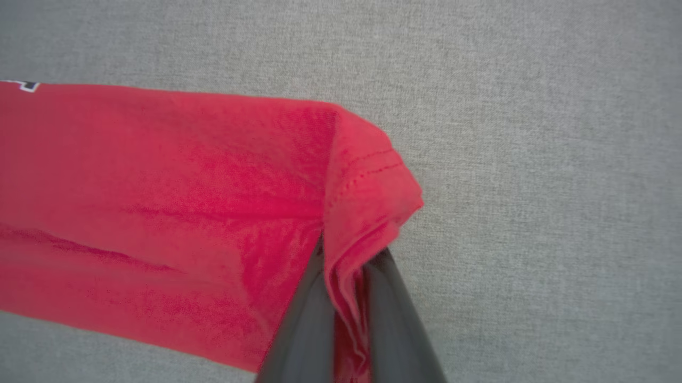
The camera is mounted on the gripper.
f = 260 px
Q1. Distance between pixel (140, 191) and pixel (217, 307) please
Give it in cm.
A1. 8.0 centimeters

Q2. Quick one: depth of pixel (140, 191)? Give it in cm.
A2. 14.8 centimeters

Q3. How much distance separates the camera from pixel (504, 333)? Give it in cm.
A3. 13.2 centimeters

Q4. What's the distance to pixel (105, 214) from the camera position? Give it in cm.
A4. 14.9 centimeters

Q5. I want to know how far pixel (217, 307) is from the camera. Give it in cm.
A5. 14.5 centimeters

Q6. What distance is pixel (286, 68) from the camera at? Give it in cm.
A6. 14.5 centimeters

